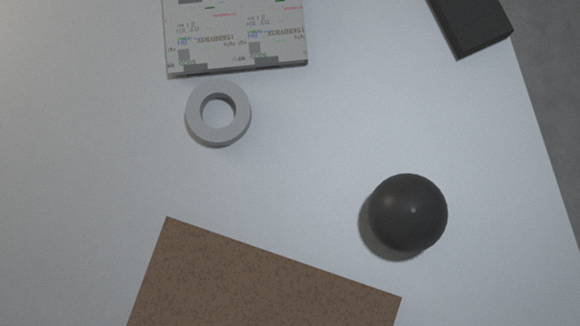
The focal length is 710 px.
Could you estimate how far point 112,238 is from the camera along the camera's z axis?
2.042 ft

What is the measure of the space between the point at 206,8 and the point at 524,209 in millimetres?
332

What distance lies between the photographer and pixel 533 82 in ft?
5.162

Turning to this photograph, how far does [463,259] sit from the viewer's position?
2.017 ft

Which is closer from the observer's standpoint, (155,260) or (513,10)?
(155,260)

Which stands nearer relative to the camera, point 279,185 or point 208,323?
point 208,323

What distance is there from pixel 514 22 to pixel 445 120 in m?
1.066

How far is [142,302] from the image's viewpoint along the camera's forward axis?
0.584m

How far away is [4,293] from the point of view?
0.617 m

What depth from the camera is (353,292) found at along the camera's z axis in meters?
0.582

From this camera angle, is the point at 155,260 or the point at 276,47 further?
the point at 276,47

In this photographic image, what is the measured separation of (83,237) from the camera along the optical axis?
62.3cm

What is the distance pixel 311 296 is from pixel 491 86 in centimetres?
24.7

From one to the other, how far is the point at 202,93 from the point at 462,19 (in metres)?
0.237

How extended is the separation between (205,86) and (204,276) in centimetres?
16.4

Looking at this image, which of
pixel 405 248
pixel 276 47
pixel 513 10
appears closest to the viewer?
pixel 405 248

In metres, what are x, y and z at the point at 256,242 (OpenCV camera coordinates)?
(-0.030, 0.070, 0.620)

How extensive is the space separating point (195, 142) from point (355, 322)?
21.0cm

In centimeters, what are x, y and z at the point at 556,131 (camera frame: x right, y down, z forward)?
(58.5, -6.9, 155.7)

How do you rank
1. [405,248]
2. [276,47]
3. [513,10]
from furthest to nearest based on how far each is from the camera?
[513,10], [276,47], [405,248]

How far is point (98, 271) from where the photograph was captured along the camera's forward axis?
61.9 cm

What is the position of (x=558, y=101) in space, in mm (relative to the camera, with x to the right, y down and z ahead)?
(594, -136, 1567)

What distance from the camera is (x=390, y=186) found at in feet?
1.869
